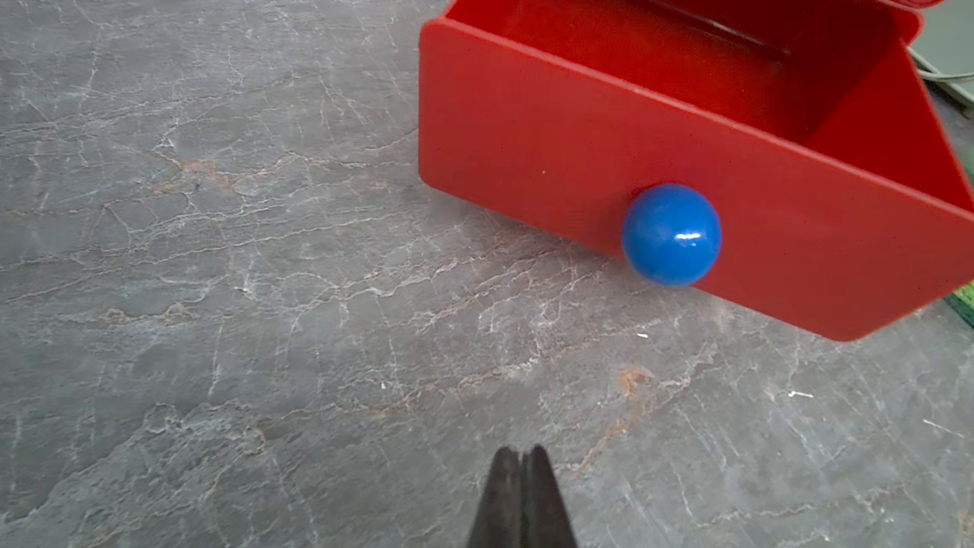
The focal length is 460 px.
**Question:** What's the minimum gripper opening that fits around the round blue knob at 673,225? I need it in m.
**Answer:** 0.028

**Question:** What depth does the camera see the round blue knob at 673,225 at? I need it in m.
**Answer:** 0.130

